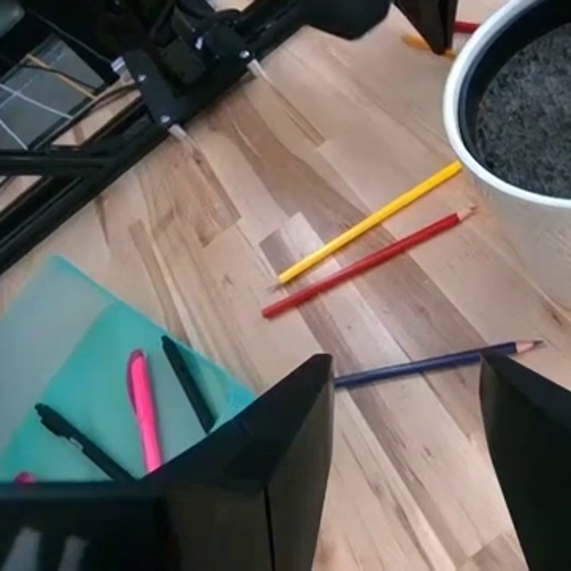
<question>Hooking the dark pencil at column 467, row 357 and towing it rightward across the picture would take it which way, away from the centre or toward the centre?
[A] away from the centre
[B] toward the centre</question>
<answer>A</answer>
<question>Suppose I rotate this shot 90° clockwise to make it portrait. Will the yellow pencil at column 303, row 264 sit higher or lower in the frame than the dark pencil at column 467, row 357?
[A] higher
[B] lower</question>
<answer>A</answer>
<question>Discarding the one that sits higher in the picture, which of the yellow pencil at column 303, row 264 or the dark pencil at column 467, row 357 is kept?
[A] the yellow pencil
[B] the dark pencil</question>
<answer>B</answer>
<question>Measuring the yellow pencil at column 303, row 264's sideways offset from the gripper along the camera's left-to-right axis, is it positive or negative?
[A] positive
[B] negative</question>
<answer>B</answer>
